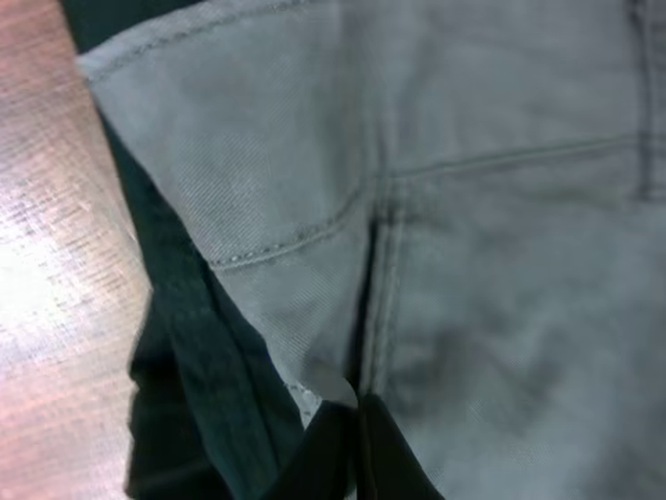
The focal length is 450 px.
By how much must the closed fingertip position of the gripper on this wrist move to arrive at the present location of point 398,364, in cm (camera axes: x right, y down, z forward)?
(1.2, -0.7, 1.4)

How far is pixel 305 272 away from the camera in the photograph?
0.09 metres

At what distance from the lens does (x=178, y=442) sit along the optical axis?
11.8 centimetres

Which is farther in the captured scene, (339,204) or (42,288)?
(42,288)

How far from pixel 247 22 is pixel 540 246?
8.4 centimetres

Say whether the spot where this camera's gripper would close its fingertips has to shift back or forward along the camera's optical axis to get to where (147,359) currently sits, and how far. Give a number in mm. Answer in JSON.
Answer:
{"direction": "forward", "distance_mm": 37}

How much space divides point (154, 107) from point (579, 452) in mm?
135

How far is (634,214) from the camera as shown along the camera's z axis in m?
0.11

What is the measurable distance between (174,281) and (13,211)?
5.5 cm

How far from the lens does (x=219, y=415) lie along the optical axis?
0.11m

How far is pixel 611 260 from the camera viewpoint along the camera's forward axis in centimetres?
11.3

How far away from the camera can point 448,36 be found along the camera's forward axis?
0.10 meters

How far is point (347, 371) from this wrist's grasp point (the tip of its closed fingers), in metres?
0.01

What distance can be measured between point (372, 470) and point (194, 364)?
5.9 centimetres

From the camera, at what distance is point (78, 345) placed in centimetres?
13.1

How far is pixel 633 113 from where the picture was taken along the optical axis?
0.11m

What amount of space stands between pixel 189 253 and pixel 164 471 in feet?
0.19

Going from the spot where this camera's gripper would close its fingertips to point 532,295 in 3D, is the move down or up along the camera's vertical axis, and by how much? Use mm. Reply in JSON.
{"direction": "up", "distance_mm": 23}

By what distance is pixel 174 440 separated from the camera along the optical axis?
0.12m

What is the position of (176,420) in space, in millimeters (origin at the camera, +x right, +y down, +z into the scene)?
(-40, 44, 119)

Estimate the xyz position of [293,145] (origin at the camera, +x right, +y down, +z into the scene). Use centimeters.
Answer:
(-0.7, -2.0, 8.7)

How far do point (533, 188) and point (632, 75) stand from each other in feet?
0.12

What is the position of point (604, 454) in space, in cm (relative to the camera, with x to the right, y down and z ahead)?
(7.6, 5.7, 12.2)

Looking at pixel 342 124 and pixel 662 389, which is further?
pixel 662 389
